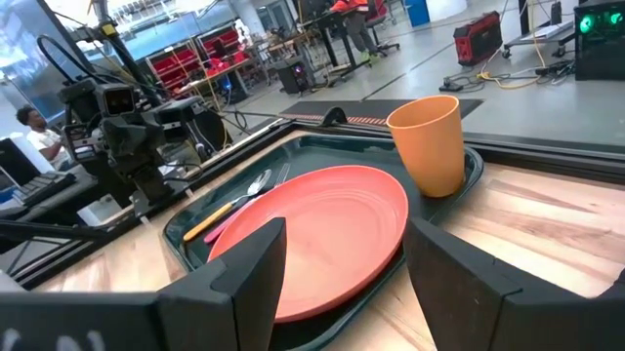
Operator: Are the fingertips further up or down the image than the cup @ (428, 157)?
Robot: down
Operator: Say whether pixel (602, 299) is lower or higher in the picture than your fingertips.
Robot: lower
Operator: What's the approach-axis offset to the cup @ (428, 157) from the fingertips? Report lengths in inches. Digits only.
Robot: 9.0
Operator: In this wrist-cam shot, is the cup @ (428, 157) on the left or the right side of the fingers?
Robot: right
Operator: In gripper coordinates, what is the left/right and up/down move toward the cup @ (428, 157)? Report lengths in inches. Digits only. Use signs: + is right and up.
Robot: 4.3, -1.7
